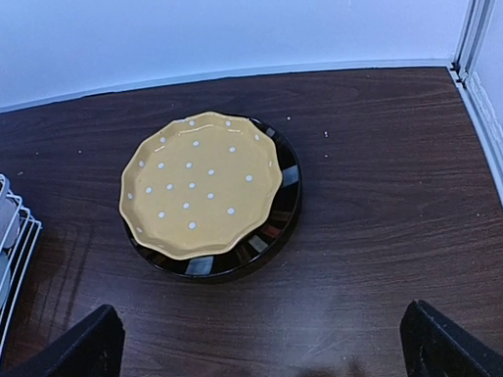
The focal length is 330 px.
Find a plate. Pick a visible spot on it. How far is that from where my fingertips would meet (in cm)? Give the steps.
Where the fingertips would meet: at (263, 328), depth: about 9.2 cm
Plate: at (200, 182), depth: about 38.8 cm
Ahead = object depth - fingertip depth = 38.8 - 9.2 = 29.6 cm
Right of the fingertips: about -7.0 cm
Down from the fingertips: about -1.7 cm
Distance = sqrt(ahead^2 + right^2 + down^2) = sqrt(29.6^2 + (-7.0)^2 + (-1.7)^2) = 30.5 cm
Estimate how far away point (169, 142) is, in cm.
43.0
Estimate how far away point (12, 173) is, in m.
0.496
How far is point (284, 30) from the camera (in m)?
0.494
